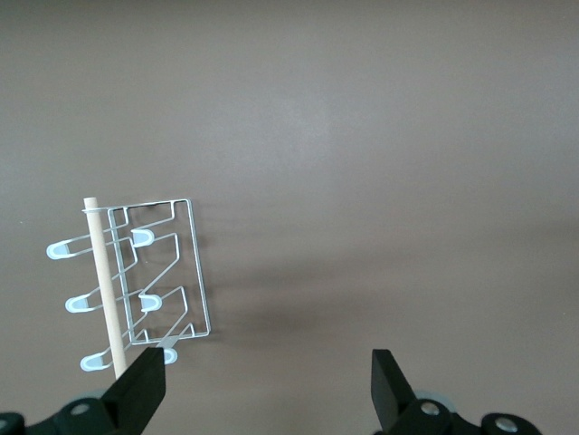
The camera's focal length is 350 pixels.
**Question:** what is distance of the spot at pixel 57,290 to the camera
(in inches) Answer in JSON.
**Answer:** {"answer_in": 22.7}

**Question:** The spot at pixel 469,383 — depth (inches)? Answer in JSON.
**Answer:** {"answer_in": 23.3}

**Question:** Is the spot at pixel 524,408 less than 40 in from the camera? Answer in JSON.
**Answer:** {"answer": true}

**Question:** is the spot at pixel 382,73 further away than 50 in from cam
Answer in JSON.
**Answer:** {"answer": false}

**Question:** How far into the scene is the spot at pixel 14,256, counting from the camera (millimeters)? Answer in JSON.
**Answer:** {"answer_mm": 569}

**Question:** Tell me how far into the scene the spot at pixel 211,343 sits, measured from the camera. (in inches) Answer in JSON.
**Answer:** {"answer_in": 23.0}

